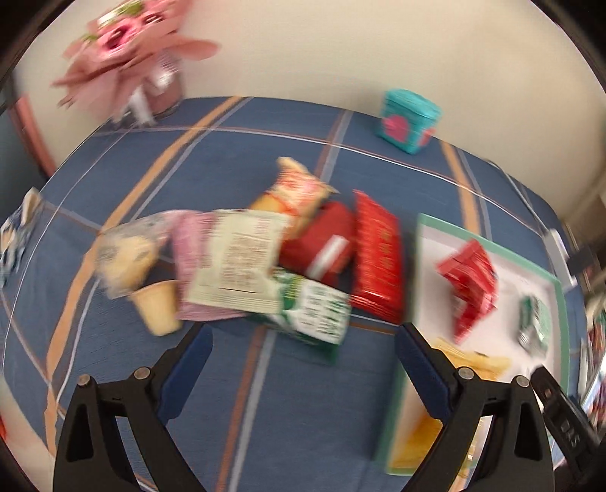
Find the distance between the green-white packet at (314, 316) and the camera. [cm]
16.0 cm
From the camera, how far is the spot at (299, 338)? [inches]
6.5 in
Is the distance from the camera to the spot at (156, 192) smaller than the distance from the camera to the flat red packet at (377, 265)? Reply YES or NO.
NO
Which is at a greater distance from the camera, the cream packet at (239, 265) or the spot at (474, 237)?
the spot at (474, 237)
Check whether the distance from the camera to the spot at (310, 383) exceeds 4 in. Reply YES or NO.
YES
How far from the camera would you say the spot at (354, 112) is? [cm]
37.1 cm
